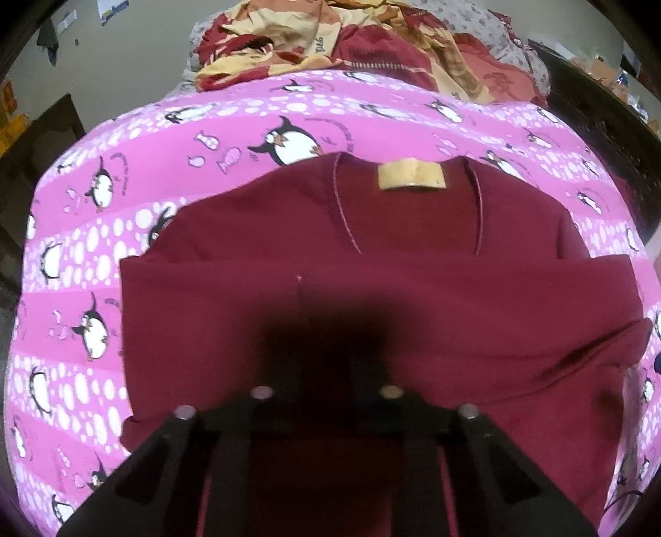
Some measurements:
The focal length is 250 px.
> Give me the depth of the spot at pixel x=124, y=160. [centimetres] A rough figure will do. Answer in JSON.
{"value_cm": 16}
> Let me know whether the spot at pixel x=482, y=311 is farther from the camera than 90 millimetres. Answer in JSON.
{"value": true}
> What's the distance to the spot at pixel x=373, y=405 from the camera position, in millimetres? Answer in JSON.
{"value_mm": 74}
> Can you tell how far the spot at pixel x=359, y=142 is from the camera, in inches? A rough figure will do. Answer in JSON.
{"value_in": 7}
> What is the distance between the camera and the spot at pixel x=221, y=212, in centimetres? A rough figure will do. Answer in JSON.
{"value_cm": 16}
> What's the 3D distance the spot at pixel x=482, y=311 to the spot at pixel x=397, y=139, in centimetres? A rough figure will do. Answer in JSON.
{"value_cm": 13}
